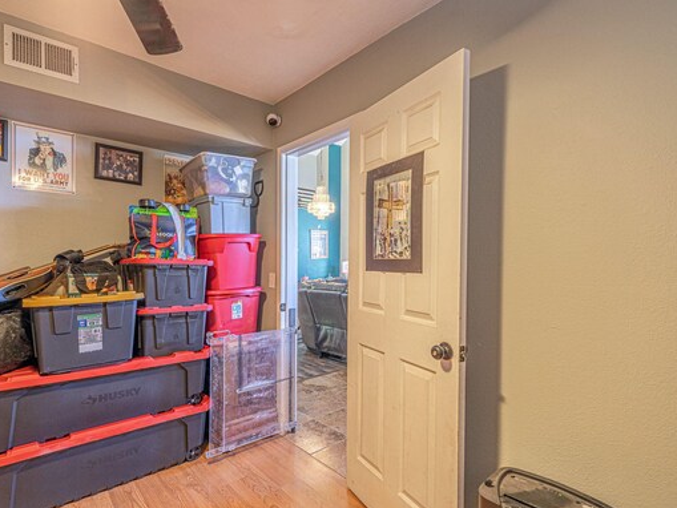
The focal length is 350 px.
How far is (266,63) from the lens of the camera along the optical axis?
2247mm

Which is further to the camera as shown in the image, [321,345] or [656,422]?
[321,345]

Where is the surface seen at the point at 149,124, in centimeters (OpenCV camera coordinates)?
(-125, -85, 225)

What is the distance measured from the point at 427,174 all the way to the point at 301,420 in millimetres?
2240

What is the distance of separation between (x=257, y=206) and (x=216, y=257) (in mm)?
708

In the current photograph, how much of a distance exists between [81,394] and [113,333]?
35 cm

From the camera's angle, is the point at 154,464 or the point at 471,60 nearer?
the point at 471,60

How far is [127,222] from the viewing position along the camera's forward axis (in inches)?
102

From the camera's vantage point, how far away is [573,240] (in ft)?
4.17

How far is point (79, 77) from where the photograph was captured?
1.90 metres

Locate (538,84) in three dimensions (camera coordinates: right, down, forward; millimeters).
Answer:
(766, -652, 1379)

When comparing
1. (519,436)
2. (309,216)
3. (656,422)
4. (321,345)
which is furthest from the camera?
(309,216)

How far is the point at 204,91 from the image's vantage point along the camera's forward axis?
7.99ft

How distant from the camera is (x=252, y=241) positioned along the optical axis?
2.56 m

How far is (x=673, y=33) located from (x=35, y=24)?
108 inches

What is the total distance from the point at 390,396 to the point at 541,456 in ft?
2.07

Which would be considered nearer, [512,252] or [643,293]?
[643,293]

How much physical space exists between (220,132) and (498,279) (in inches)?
82.4

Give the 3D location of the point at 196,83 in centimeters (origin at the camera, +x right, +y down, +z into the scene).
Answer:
(-100, -119, 240)

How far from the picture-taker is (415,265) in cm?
154

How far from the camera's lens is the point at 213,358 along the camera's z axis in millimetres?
2264

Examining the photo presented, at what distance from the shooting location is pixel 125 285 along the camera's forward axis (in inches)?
83.9

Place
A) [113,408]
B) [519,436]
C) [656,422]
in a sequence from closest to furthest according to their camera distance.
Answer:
[656,422], [519,436], [113,408]
